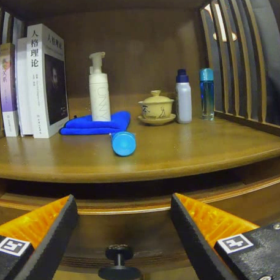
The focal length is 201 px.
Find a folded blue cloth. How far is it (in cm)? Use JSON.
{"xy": [95, 126], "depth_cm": 40.8}
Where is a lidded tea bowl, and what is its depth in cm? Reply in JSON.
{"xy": [156, 107], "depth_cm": 42.9}
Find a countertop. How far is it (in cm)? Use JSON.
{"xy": [189, 151], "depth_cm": 25.5}
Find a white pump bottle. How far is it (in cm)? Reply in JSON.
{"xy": [98, 90], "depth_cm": 44.0}
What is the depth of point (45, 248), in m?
0.069
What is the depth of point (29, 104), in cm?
37.9
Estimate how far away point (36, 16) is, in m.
0.481
